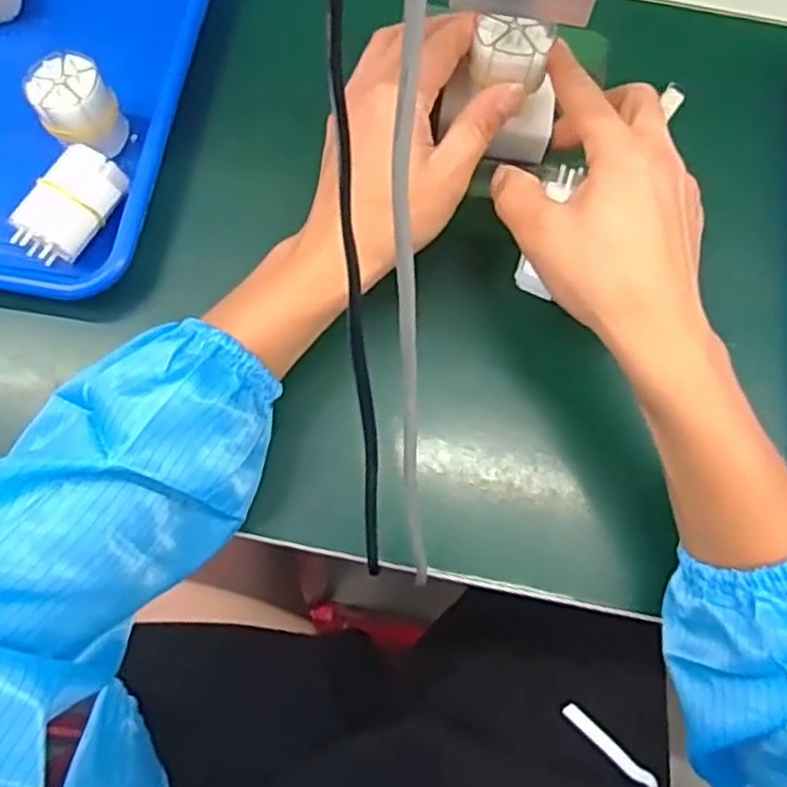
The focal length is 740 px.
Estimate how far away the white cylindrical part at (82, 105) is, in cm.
42.3
